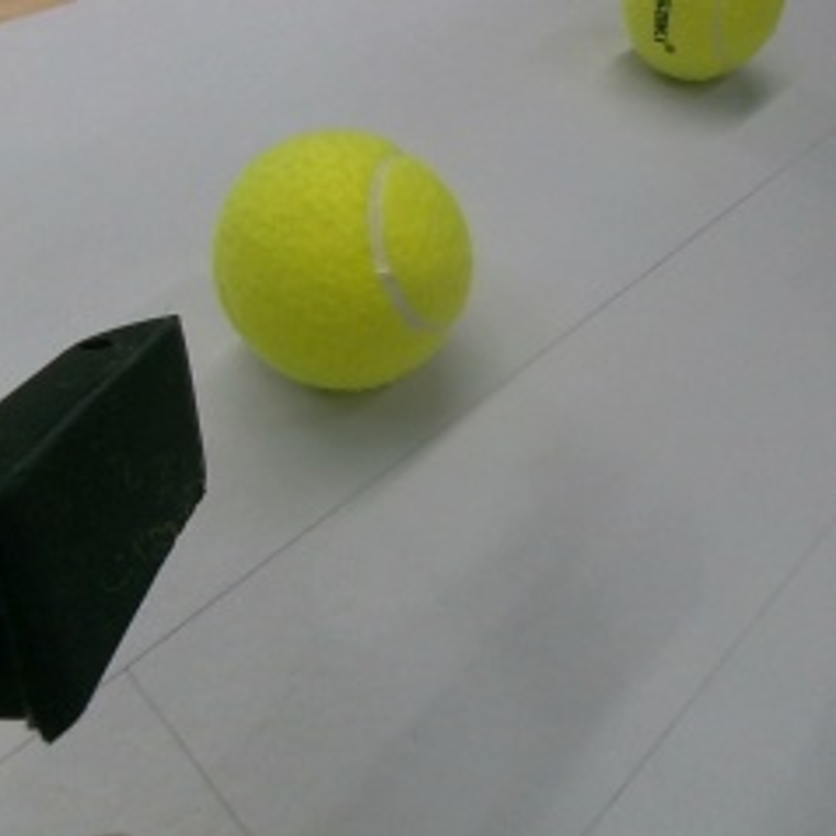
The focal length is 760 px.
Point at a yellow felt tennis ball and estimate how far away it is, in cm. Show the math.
Location: (341, 232)
Endpoints: (249, 167), (434, 352)
Apparent span = √((434 - 249)² + (352 - 167)²) = 262 px
Physical span ≈ 6.3 cm
Depth = focal length × physical span / apparent span = 760 × 6.3 / 262 = 18.3 cm
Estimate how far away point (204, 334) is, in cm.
22.7
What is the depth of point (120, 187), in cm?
27.0
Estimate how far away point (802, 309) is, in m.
0.24
